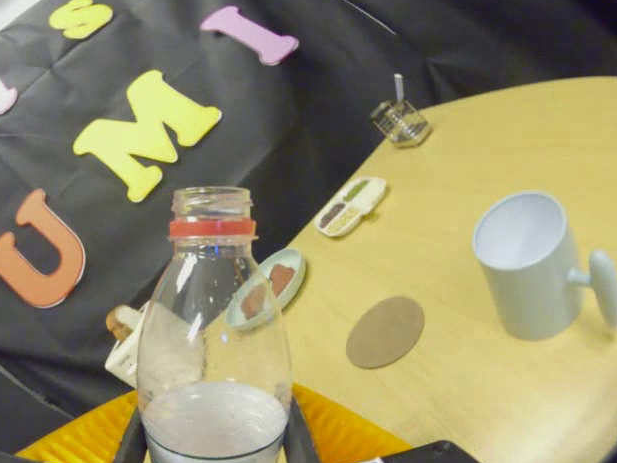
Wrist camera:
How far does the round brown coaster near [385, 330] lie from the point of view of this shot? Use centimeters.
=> about 35.7 cm
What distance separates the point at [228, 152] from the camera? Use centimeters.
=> about 81.8 cm
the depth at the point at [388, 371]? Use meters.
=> about 0.300 m
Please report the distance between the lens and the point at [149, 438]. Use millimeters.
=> about 84 mm
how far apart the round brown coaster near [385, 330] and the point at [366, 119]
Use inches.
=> about 30.6 in
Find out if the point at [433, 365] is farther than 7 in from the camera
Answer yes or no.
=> yes
